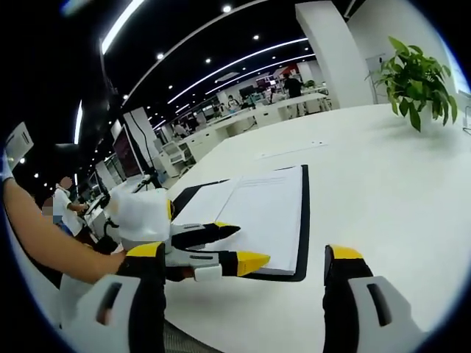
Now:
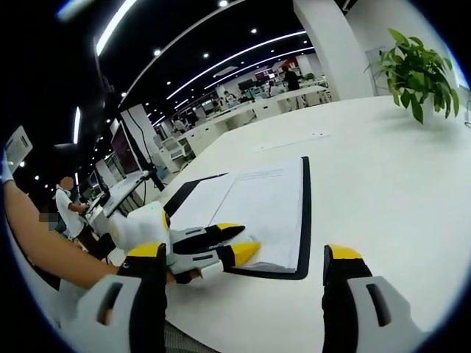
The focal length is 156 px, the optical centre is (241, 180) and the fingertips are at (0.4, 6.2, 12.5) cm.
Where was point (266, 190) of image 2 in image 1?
[266, 197]
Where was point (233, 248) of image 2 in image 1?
[238, 256]
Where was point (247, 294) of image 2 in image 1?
[247, 296]
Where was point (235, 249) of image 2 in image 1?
[240, 257]
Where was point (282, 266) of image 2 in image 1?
[281, 269]
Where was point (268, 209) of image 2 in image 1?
[268, 215]
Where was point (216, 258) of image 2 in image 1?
[216, 261]
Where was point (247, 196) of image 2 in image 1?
[248, 203]
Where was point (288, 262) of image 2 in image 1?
[287, 265]
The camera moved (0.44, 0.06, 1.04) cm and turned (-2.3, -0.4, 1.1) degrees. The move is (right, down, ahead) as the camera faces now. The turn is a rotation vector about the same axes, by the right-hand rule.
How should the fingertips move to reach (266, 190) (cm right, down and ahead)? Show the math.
Match in image 1: (266, 197)
Lens distortion: small
With the camera's turn undone = (266, 197) rotated by (2.3, 0.4, -1.1) degrees = (267, 190)
Parallax in x = 267 - 266 = 1 px, too small to triangulate
Depth by eye ≈ 33.1 cm
Right of the camera = (x - centre x) * depth / focal length = (266 - 241) * 33.1 / 156 = 5.3 cm
Down from the camera = (y - centre y) * depth / focal length = (190 - 180) * 33.1 / 156 = 2.1 cm
From the fingertips = (right, down, depth) - fingertips = (5.3, 2.1, 33.1) - (0.4, 6.2, 12.5) = (4.9, -4.1, 20.6) cm
Between the fingers? no
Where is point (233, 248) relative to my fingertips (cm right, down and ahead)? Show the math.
Match in image 1: (238, 256)
Lens distortion: small
With the camera's turn undone = (238, 256) rotated by (2.3, 0.4, -1.1) degrees = (241, 248)
Parallax in x = 241 - 233 = 8 px, too small to triangulate
Depth by eye ≈ 19.9 cm
Right of the camera ≈ -1.1 cm
Down from the camera ≈ 9.4 cm
From the fingertips = (right, down, depth) - fingertips = (-1.1, 9.4, 19.9) - (0.4, 6.2, 12.5) = (-1.5, 3.2, 7.4) cm
Between the fingers? no
